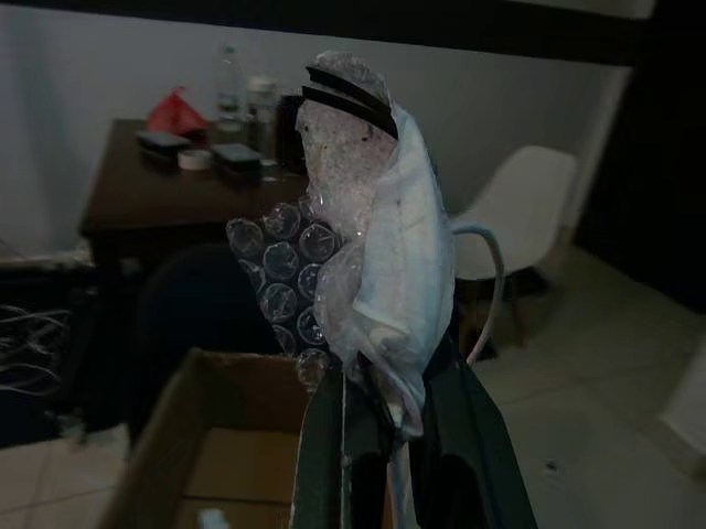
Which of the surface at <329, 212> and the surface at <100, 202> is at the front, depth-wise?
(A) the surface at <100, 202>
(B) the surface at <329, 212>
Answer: B
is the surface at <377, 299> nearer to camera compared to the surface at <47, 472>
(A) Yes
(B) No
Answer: A
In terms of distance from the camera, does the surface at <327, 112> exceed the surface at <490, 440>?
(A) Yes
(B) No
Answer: A
